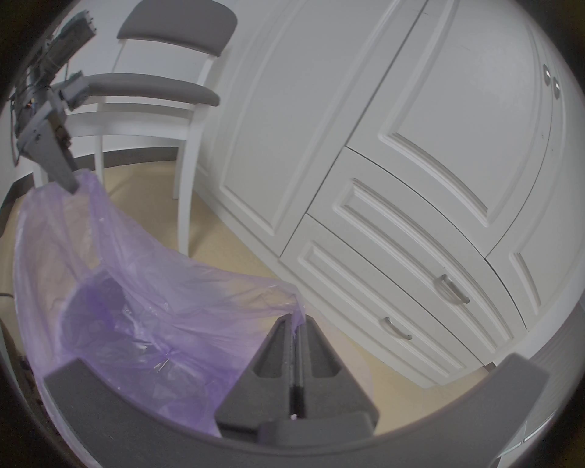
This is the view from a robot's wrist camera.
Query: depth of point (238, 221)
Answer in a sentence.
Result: Measured from the camera, point (238, 221) is 22.3 inches away.
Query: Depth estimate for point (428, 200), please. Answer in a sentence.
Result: The scene depth at point (428, 200) is 9.7 inches.
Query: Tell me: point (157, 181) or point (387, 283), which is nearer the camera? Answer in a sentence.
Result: Between point (157, 181) and point (387, 283), the one closer to the camera is point (387, 283).
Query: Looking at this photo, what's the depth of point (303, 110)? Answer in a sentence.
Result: Seen from the camera, point (303, 110) lies at a depth of 12.6 inches.
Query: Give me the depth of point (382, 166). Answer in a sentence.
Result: From the look of it, point (382, 166) is 10.9 inches from the camera.
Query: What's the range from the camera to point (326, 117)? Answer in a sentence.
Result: Point (326, 117) appears at a camera distance of 11.9 inches.
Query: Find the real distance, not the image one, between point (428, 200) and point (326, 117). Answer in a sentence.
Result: Measured in 3D, the distance from point (428, 200) to point (326, 117) is 11.0 inches.
